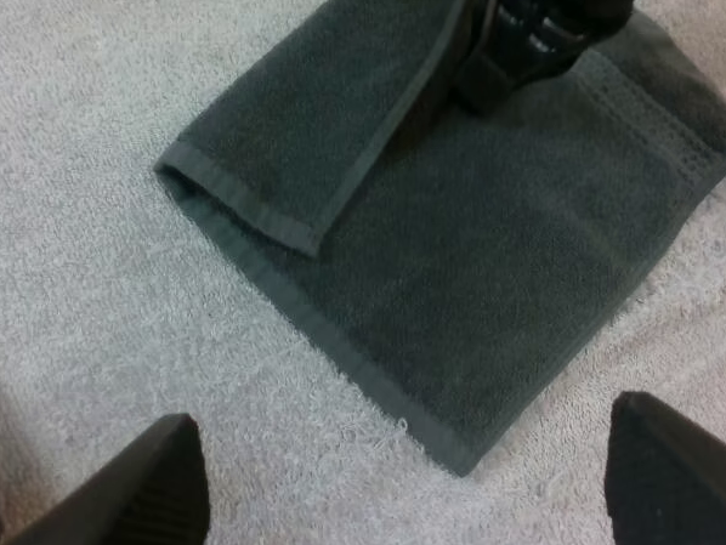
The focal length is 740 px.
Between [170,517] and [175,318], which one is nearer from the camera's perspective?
[170,517]

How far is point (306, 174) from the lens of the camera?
0.320 m

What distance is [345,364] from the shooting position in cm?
30.3

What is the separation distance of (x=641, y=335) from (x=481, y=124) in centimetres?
12.4

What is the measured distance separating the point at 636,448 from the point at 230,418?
21.7cm

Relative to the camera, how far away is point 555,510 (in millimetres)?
304

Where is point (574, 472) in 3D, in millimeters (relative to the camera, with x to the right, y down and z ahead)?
(89, 84, 311)

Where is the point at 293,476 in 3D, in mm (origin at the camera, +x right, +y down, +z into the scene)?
(-27, 79, 285)

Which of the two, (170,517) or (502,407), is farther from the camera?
(502,407)

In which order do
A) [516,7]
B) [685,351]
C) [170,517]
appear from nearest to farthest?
[170,517]
[516,7]
[685,351]

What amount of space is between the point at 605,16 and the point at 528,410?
16.0 centimetres

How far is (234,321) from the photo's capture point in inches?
11.79

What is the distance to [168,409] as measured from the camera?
0.282m

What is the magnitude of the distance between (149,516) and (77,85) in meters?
0.278

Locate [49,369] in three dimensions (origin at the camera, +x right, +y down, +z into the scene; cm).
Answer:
(-11.7, 3.6, 27.9)

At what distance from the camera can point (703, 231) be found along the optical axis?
1.199ft

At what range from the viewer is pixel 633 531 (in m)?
0.091

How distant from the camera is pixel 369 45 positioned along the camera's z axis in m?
0.345

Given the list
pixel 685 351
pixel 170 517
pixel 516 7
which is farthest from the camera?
pixel 685 351

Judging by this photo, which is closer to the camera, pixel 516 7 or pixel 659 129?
pixel 516 7

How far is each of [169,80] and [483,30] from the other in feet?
0.451

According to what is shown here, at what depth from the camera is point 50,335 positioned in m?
0.282

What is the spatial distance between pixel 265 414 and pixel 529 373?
0.115 metres
